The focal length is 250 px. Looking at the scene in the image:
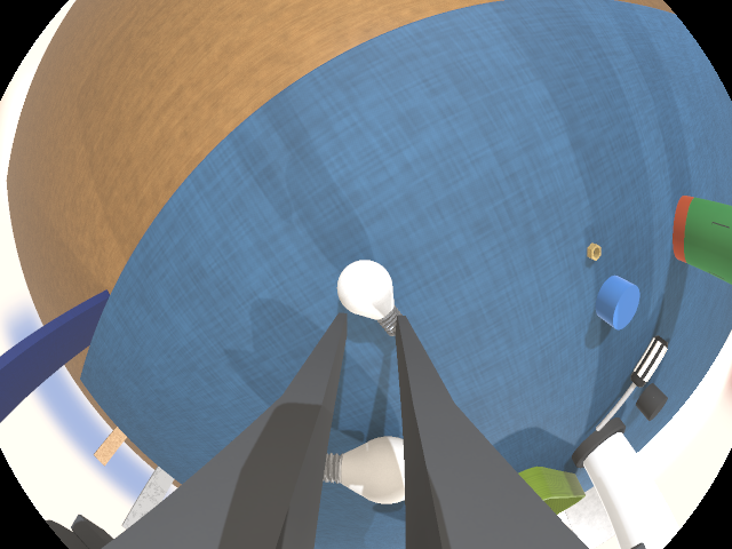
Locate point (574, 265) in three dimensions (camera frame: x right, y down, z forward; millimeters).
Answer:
(132, -5, 121)

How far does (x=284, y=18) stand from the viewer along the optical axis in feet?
1.683

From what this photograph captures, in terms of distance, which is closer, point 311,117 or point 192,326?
point 311,117

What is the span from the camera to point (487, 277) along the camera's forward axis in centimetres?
12.6

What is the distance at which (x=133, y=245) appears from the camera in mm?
804

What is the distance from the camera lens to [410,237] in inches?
4.81

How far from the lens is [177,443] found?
21.9cm

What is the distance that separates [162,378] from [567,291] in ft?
1.120

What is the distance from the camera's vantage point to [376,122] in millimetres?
105

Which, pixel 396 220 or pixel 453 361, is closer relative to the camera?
pixel 396 220

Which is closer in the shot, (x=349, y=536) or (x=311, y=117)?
(x=311, y=117)

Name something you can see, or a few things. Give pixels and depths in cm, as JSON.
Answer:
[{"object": "nut", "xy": [596, 252], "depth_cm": 11.5}, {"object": "cylinder", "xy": [617, 302], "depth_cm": 10.6}, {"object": "screwdriver", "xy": [635, 370], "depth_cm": 14.4}, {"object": "bulb", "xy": [368, 293], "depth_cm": 10.5}]

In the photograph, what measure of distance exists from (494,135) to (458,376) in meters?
0.145

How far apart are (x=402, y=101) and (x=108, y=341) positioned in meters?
0.354

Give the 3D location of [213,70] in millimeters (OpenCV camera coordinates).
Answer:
(-551, -737, 576)

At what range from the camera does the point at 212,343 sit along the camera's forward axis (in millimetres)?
151

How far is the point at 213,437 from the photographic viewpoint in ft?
0.645

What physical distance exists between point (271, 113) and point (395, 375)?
0.547ft
